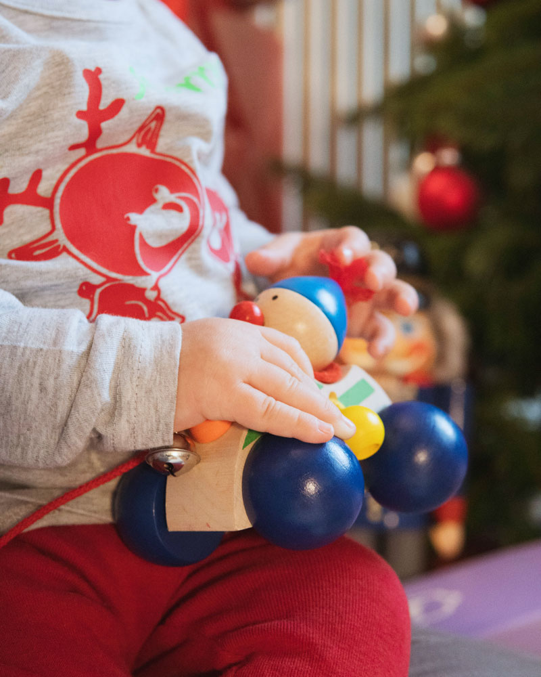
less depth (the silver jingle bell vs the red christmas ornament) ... the silver jingle bell
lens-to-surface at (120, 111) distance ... 0.44 m
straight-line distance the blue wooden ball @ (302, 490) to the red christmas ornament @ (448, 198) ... 0.55 m
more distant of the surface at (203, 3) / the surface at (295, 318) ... the surface at (203, 3)
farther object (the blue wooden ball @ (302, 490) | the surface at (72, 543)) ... the surface at (72, 543)
